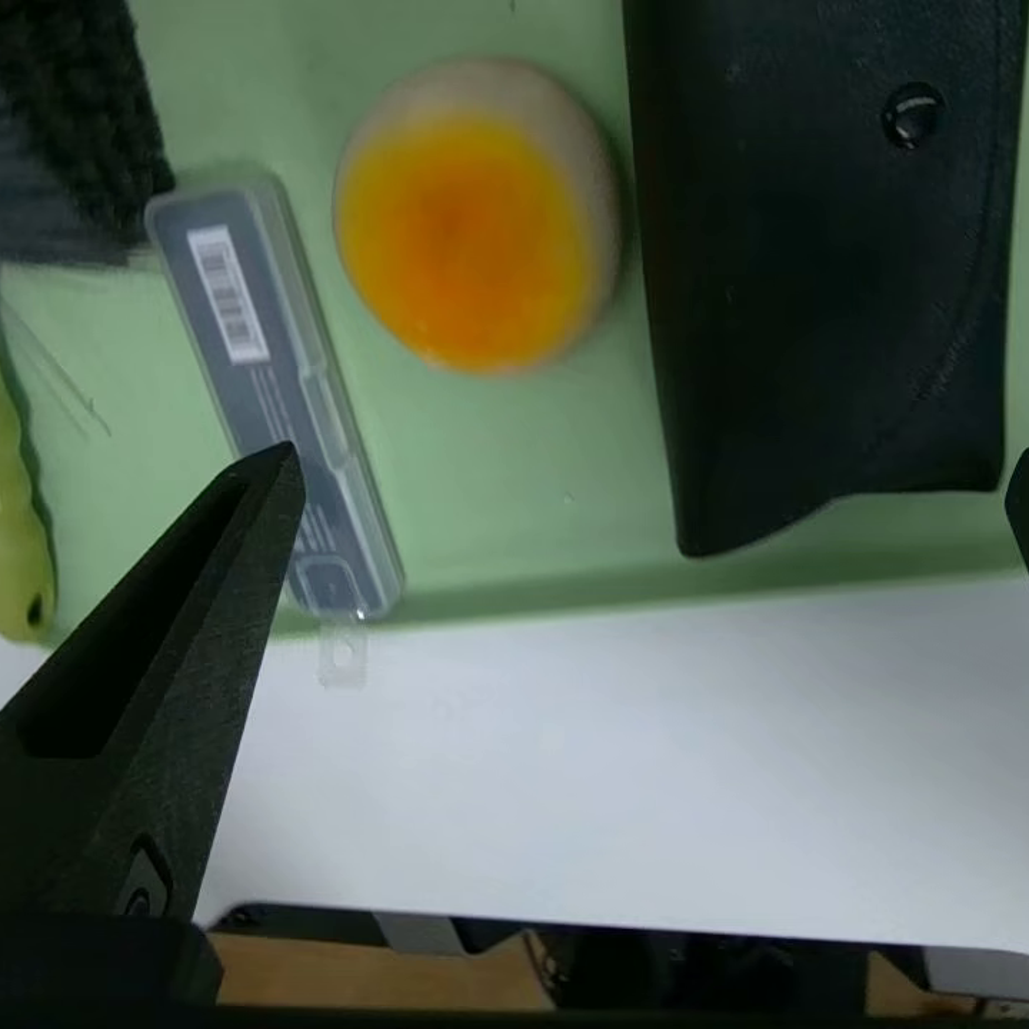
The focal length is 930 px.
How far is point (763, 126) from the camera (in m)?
0.159
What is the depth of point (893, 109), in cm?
15.5
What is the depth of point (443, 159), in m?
0.188
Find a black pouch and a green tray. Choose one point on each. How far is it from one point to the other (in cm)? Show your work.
Black pouch: pixel (828, 109), depth ≈ 15.6 cm
Green tray: pixel (516, 459), depth ≈ 25.2 cm
Offset across the image ≈ 7.9 cm
Depth offset = 25.2 − 15.6 = 9.6 cm
Total distance = √(offset across the image² + depth offset²) = √(7.9² + 9.6²) = 12.4 cm
